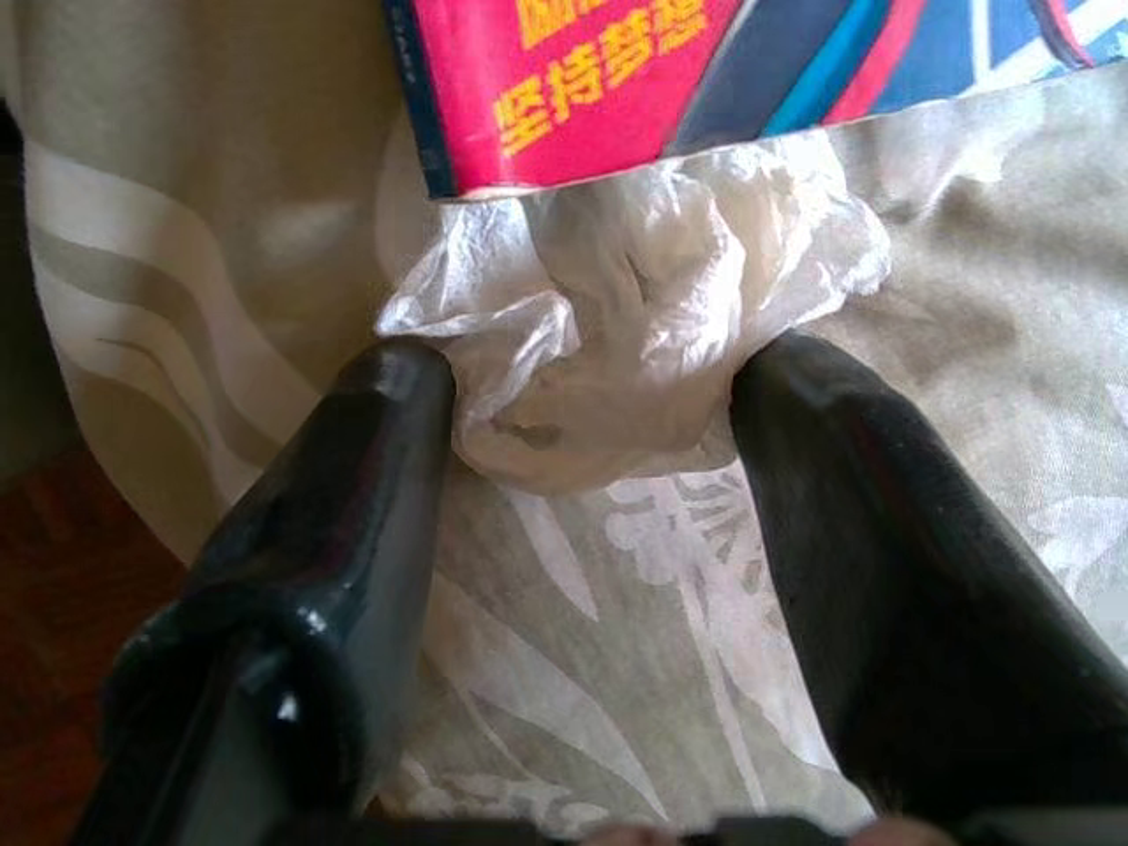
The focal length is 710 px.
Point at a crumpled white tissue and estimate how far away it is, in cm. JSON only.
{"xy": [635, 302], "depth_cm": 9.4}
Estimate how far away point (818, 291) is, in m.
0.098
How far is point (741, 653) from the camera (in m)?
0.135
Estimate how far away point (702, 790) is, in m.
0.150
